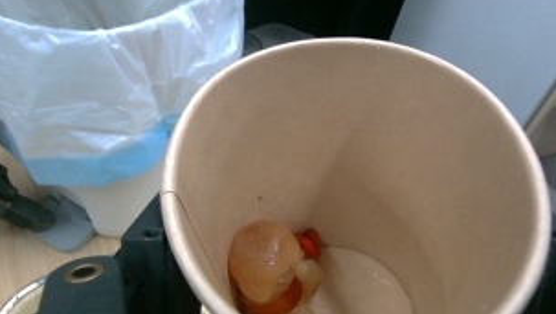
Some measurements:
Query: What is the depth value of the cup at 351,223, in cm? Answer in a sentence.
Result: As far as I can tell, the cup at 351,223 is 16.0 cm from the camera.
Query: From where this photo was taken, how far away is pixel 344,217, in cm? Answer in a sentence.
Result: The range from the camera to pixel 344,217 is 16.0 cm.
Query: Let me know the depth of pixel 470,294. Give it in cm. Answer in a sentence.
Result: Pixel 470,294 is at a depth of 8.2 cm.
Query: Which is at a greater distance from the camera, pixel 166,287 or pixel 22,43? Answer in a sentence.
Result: In terms of distance to the camera, between pixel 166,287 and pixel 22,43 the larger belongs to pixel 22,43.
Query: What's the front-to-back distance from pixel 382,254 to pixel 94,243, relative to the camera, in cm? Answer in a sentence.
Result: The extra depth of pixel 94,243 over pixel 382,254 is 26.1 cm.
